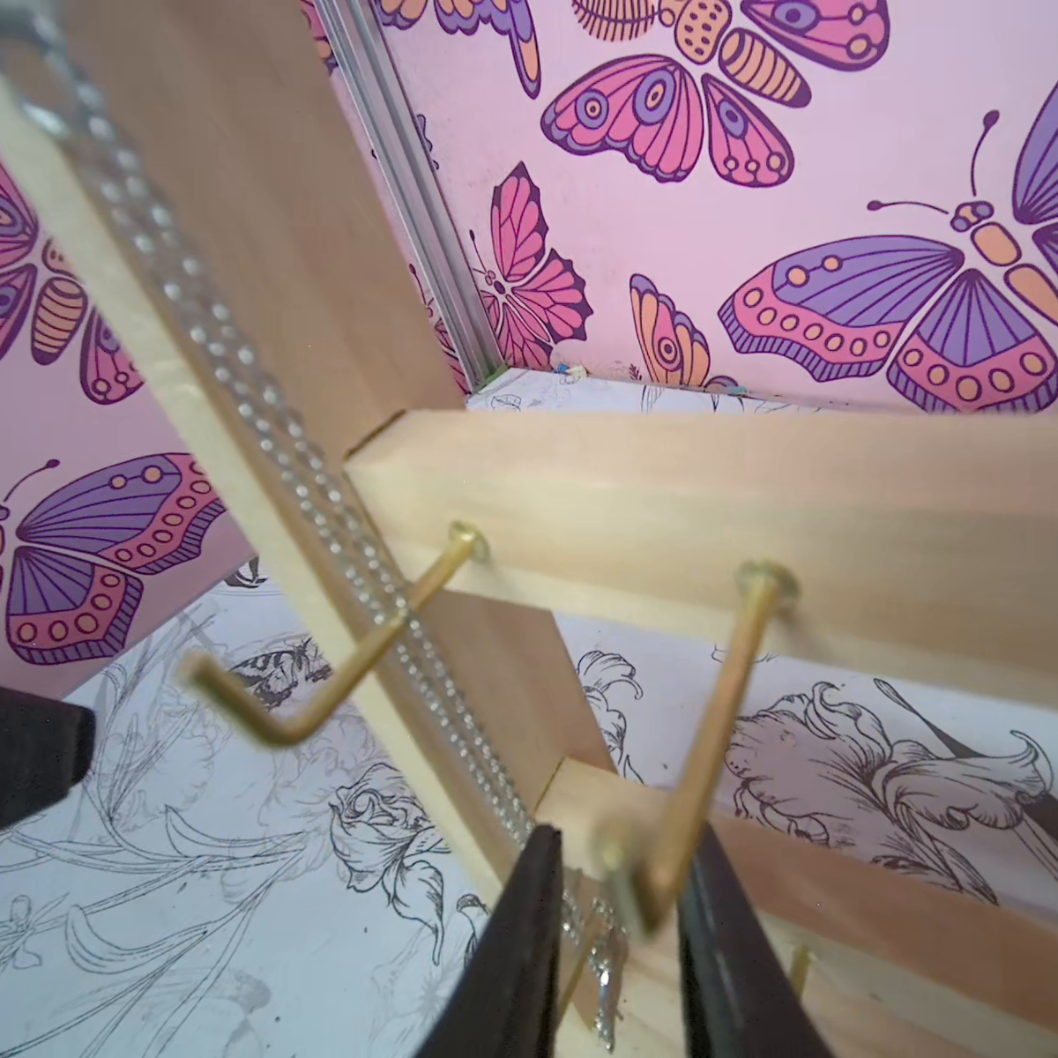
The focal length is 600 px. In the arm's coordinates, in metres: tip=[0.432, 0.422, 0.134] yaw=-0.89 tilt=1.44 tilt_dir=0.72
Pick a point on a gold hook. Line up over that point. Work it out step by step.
Gold hook: at (329, 696)
Spot straight below the gripper: below the picture
Error right in the picture ~ -0.025 m
Error up in the picture ~ -0.001 m
Picture right, in the arm's axes = (cos(yaw), sin(yaw)) = (cos(-0.89), sin(-0.89)) = (0.629, -0.777)
Picture up, in the arm's axes = (-sin(yaw), cos(yaw)) = (0.777, 0.629)
Move = error right * picture right + error up * picture up = -0.025 * (0.629, -0.777) + (-0.001) * (0.777, 0.629) = (-0.017, 0.019) m
Target = tip + move = (0.432, 0.422) + (-0.017, 0.019) = (0.415, 0.441) m
Distance to move = sqrt((-0.017)**2 + 0.019**2) = 0.025 m
Lined up already (within 0.02 m)? 0.025 >= 0.02, so no
